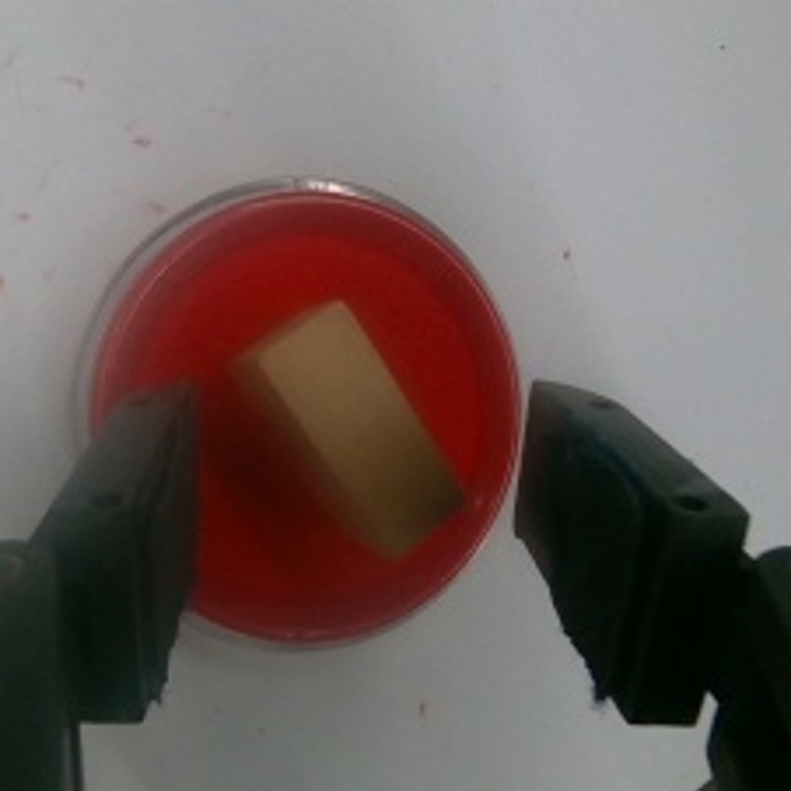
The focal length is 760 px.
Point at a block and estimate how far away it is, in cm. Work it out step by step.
Location: (313, 376)
Opposite edges: (281, 327), (421, 536)
Apparent size = √((421 − 281)² + (536 − 327)²) = 252 px
Actual size ≈ 3.7 cm
Distance from the camera = focal length × actual size ÷ apparent size = 760 × 3.7 ÷ 252 = 11.2 cm
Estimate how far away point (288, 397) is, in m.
0.105
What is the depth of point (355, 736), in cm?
15.3
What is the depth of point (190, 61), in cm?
13.4
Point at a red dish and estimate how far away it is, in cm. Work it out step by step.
Location: (281, 246)
Opposite edges: (200, 204), (428, 601)
Apparent size = √((428 − 200)² + (601 − 204)²) = 458 px
Actual size ≈ 8.0 cm
Distance from the camera = focal length × actual size ÷ apparent size = 760 × 8.0 ÷ 458 = 13.3 cm
